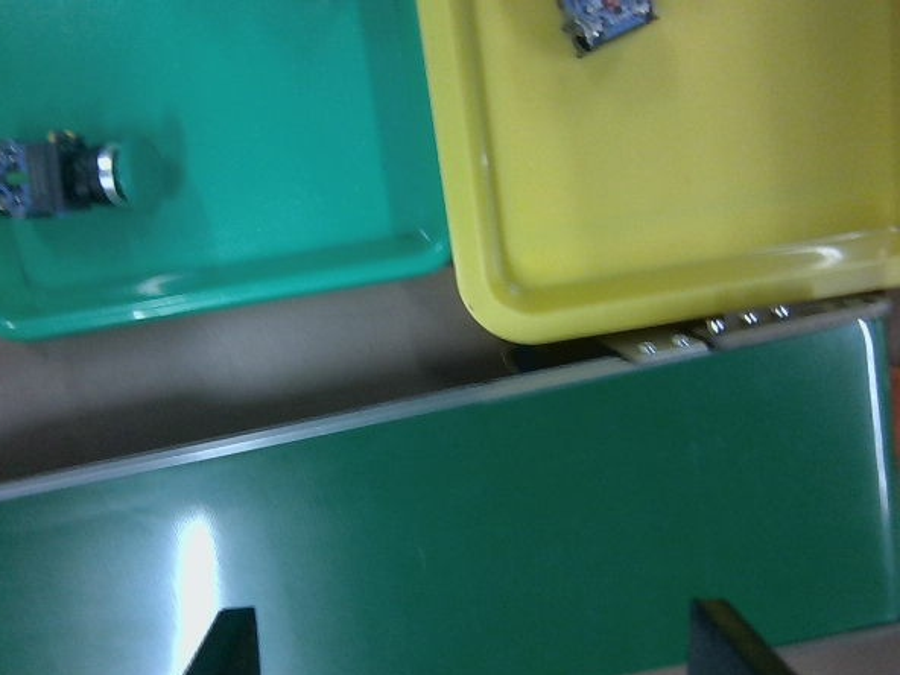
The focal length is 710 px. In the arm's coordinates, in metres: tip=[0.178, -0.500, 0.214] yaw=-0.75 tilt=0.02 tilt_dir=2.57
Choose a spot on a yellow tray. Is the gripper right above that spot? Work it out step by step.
Yellow tray: at (698, 167)
Where the gripper would land: (450, 453)
Gap right in the picture: about 0.129 m
Gap up in the picture: about 0.131 m
Picture right, in the arm's axes = (cos(yaw), sin(yaw)) = (cos(-0.75), sin(-0.75)) = (0.732, -0.682)
Picture up, in the arm's axes = (-sin(yaw), cos(yaw)) = (0.682, 0.732)
Move = gap right * picture right + gap up * picture up = 0.129 * (0.732, -0.682) + 0.131 * (0.682, 0.732) = (0.184, 0.008) m
Goal = tip + move = (0.178, -0.500) + (0.184, 0.008) = (0.362, -0.492) m
Length of the move = sqrt(0.184^2 + 0.008^2) = 0.184 m
Lined up (within 0.02 m)? 0.184 >= 0.02, so no
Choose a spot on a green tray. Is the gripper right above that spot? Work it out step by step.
Green tray: at (283, 110)
Where the gripper would land: (450, 453)
Gap right in the picture: about -0.079 m
Gap up in the picture: about 0.163 m
Picture right, in the arm's axes = (cos(yaw), sin(yaw)) = (cos(-0.75), sin(-0.75)) = (0.732, -0.682)
Picture up, in the arm's axes = (-sin(yaw), cos(yaw)) = (0.682, 0.732)
Move = gap right * picture right + gap up * picture up = -0.079 * (0.732, -0.682) + 0.163 * (0.682, 0.732) = (0.053, 0.173) m
Goal = tip + move = (0.178, -0.500) + (0.053, 0.173) = (0.231, -0.327) m
Length of the move = sqrt(0.053^2 + 0.173^2) = 0.181 m
Lined up (within 0.02 m)? 0.181 >= 0.02, so no
